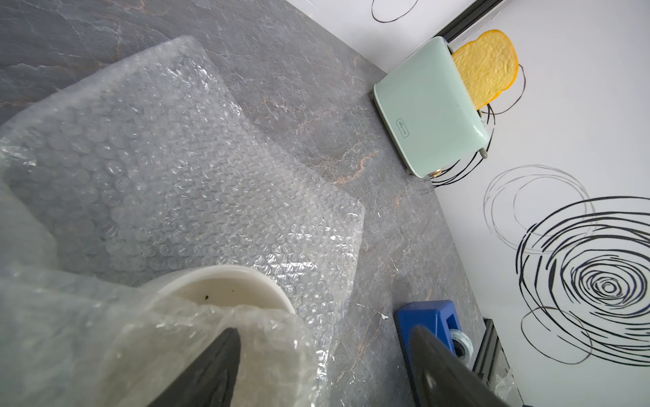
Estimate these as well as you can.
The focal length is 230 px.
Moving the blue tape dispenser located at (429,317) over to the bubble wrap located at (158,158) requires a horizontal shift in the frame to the left.
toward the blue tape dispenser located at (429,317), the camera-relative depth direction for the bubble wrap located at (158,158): farther
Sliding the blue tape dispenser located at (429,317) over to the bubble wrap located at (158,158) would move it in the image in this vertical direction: up.
